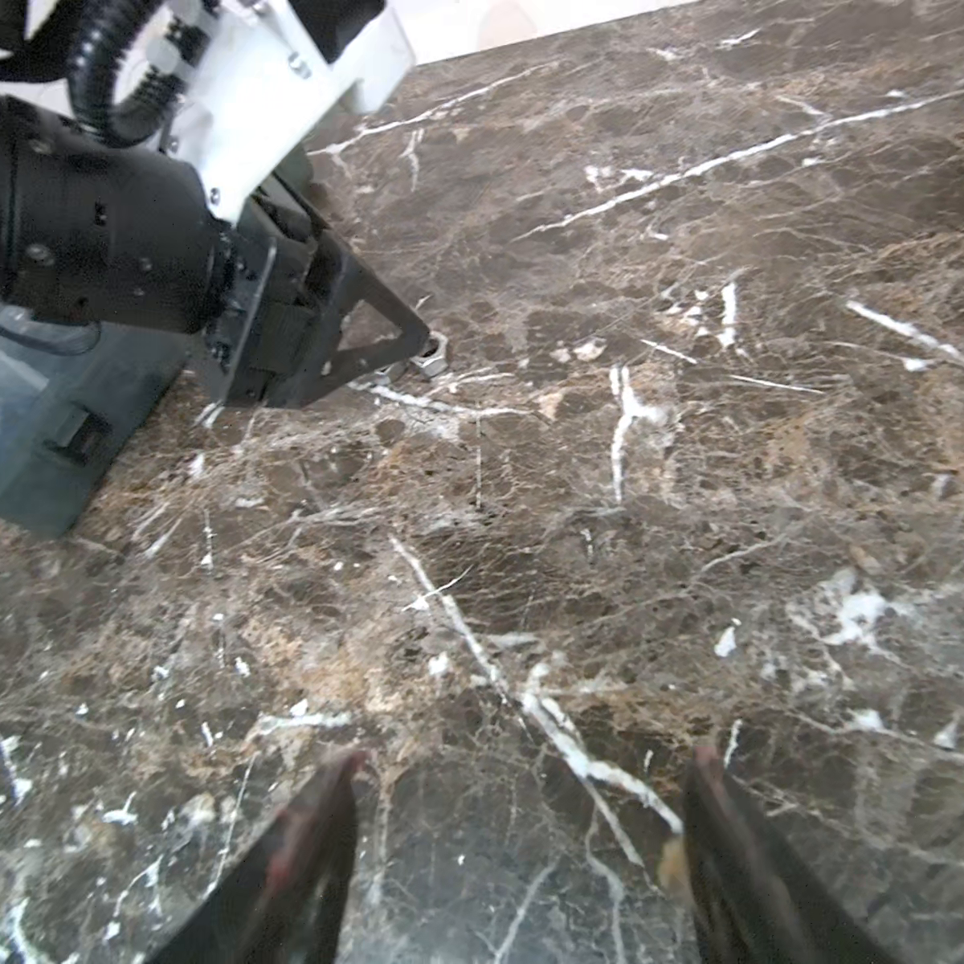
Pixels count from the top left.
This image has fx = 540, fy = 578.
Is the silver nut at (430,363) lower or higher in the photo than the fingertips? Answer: higher
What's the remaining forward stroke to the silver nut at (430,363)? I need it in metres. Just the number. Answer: 0.226
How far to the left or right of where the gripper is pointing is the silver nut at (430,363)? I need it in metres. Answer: 0.049 to the left
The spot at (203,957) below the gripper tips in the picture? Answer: yes
